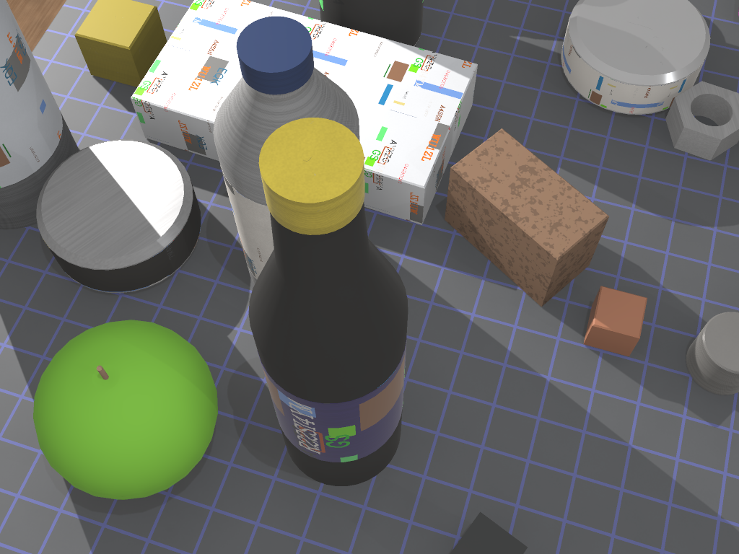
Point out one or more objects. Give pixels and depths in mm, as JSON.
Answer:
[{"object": "bottle", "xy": [328, 309], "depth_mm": 299}, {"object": "block", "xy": [121, 40], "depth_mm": 537}]

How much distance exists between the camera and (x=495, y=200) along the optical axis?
460mm

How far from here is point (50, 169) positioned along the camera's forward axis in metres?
0.498

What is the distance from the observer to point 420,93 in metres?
0.513

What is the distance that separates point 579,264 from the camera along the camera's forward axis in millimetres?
483

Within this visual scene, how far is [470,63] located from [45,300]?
27.7 cm

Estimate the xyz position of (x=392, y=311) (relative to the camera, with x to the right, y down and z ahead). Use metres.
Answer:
(0.008, 0.012, 0.321)

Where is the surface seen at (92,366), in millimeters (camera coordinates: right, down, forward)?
(-121, 39, 393)

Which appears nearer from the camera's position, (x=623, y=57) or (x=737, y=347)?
(x=737, y=347)

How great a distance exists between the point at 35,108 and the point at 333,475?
24.4cm

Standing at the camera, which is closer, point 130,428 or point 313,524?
point 130,428

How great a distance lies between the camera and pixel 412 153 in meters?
0.493

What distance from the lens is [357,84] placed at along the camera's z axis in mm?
517

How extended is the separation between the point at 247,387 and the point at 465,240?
0.487ft

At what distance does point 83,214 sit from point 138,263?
0.042m

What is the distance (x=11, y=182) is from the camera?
48.3cm

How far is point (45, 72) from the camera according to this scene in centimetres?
57.5
